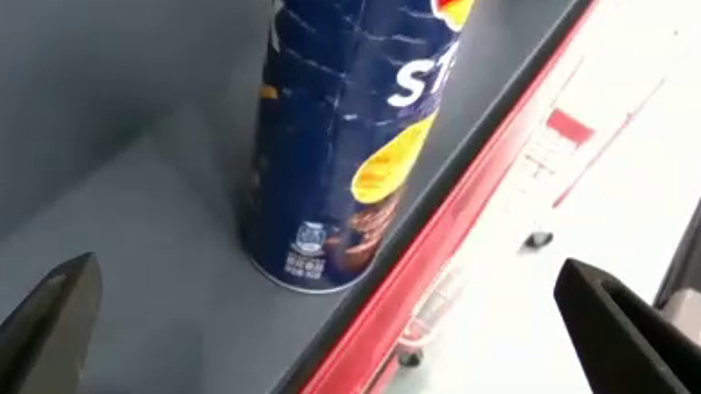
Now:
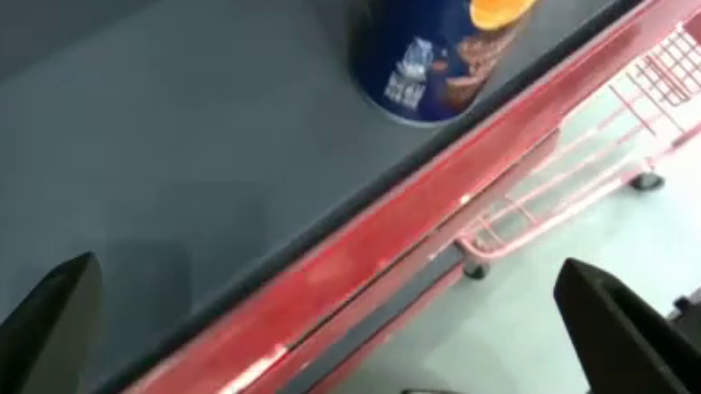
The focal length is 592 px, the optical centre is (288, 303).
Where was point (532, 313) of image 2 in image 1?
[477, 388]
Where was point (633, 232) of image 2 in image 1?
[539, 284]
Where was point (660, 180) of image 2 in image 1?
[549, 236]
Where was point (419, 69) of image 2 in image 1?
[315, 246]
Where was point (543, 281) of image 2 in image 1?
[475, 354]
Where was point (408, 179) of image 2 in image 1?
[331, 350]
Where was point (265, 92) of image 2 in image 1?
[162, 294]
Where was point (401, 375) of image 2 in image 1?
out of view
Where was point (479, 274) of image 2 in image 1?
[414, 361]
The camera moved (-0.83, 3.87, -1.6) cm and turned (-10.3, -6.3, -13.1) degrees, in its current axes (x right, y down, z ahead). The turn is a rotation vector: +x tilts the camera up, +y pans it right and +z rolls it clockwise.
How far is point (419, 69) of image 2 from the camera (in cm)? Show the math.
Match in image 1: (315, 246)
Lens distortion: small
Without the rotation = (315, 246) rotated by (10.3, 6.3, 13.1) degrees = (408, 151)
Shift in y = 151 - 69 = 82 px
Pixels from centre = 151 - 303 = -152 px
Depth = (focal length * move down - pixels from centre * move ahead) / shift = (592 * 3.87 - (-152) * (-1.6)) / 82 = (2291.04 - 243.2) / 82 = 2047.84 / 82 = 25.0 cm
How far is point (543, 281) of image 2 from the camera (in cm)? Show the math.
Match in image 1: (475, 354)
Lens distortion: small
Without the rotation = (475, 354) rotated by (10.3, 6.3, 13.1) degrees = (543, 298)
Shift in y = 298 - 281 = 17 px
Pixels from centre = 298 - 303 = -5 px
Depth = (focal length * move down - pixels from centre * move ahead) / shift = (592 * 3.87 - (-5) * (-1.6)) / 17 = (2291.04 - 8) / 17 = 2283.04 / 17 = 134.3 cm
